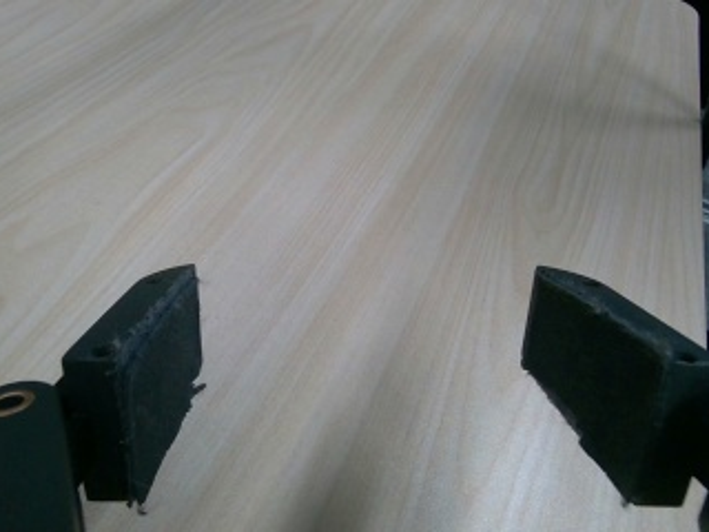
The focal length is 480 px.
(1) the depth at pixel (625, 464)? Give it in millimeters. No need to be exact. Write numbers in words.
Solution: Seventy-six millimetres
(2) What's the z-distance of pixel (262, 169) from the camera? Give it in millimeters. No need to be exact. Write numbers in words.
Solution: Two hundred nineteen millimetres
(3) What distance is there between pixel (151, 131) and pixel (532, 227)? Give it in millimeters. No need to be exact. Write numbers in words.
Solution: One hundred eighty-three millimetres
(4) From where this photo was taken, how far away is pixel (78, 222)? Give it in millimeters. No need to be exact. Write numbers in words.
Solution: One hundred eighty-six millimetres
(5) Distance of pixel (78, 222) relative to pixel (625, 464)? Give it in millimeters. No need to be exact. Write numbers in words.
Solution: One hundred ninety-five millimetres
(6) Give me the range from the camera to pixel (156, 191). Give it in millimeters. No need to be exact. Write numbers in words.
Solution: Two hundred two millimetres
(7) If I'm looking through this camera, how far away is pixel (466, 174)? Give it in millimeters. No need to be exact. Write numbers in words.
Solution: Two hundred thirty-six millimetres
